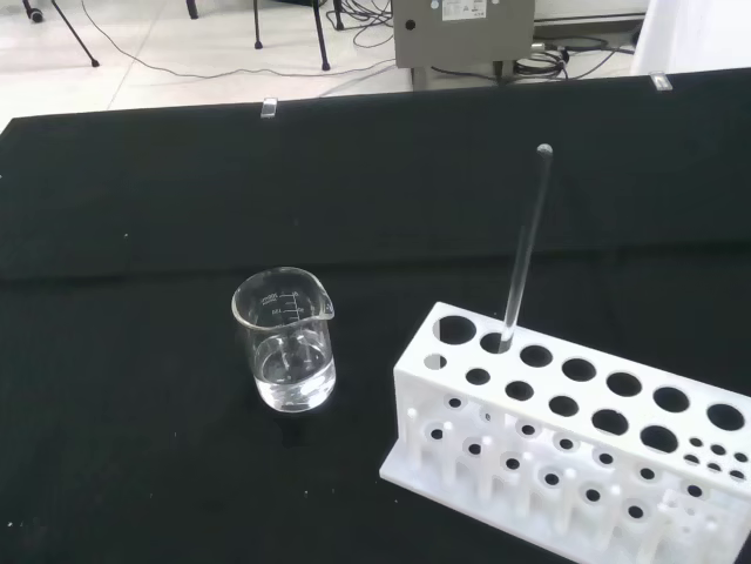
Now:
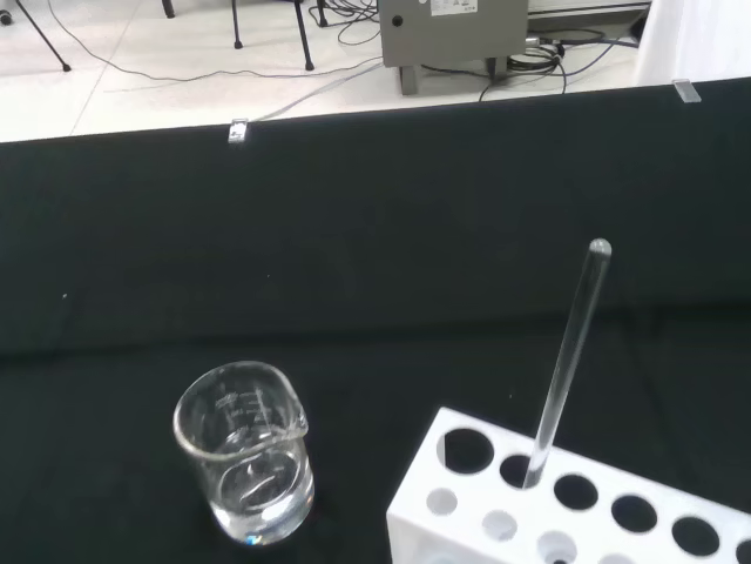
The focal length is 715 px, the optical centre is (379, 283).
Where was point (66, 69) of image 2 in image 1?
[94, 65]
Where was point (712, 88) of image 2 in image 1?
[685, 79]
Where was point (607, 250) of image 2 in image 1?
[550, 149]
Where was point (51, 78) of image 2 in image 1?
[80, 72]
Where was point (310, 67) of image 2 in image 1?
[326, 67]
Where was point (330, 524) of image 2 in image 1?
[348, 400]
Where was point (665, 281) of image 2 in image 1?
[628, 230]
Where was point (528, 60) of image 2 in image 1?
[534, 65]
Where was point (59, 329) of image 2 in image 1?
[124, 259]
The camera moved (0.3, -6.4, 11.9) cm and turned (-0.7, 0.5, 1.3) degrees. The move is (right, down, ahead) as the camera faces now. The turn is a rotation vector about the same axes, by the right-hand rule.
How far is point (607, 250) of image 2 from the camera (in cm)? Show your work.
Same point in image 1: (550, 149)
Lens distortion: small
Without the rotation = (550, 149) rotated by (0.7, -0.5, -1.3) degrees = (541, 136)
Disparity in y = 136 - 250 = -114 px
Pixels from centre = 136 - 283 = -147 px
Depth = (focal length · move down - pixels from centre · move ahead) / disparity = (715 · (-6.4) - (-147) · 11.9) / (-114) = (-4576 - (-1749.3)) / (-114) = -2826.7 / (-114) = 24.8 cm
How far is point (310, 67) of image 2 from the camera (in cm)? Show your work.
Same point in image 1: (326, 67)
Lens distortion: small
Without the rotation = (326, 67) rotated by (0.7, -0.5, -1.3) degrees = (315, 59)
Disparity in y = 59 - 67 = -8 px, too small to triangulate
Depth ≈ 247.5 cm
